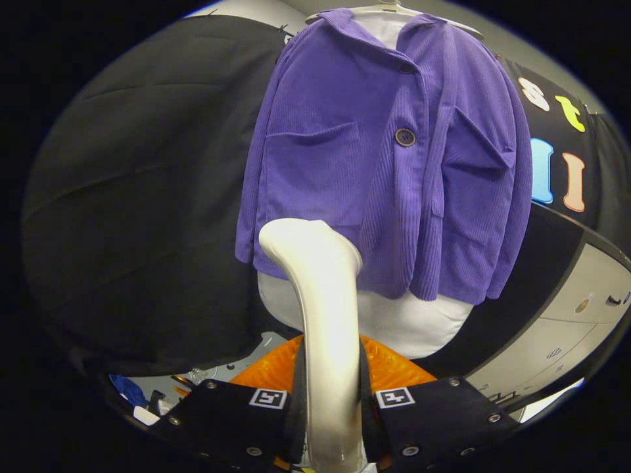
**Question:** What is the depth value of the purple corduroy jacket at 377,164?
**Answer:** Approx. 0.199 m

**Question:** Please tell me the depth of the garment steamer at 319,315 as seen from the camera.
**Answer:** Approx. 0.111 m

**Question:** Checking: how far is the spot at pixel 440,123 from my camera right now?
**Answer:** Approx. 0.154 m

**Question:** Compute the depth of the white padded form at 410,322 in camera coordinates.
**Answer:** Approx. 0.207 m

**Question:** How far is the purple corduroy jacket at 377,164 away from the garment steamer at 319,315?
**Answer:** Approx. 0.170 m

**Question:** i need the depth for the spot at pixel 179,251
**Answer:** Approx. 0.683 m

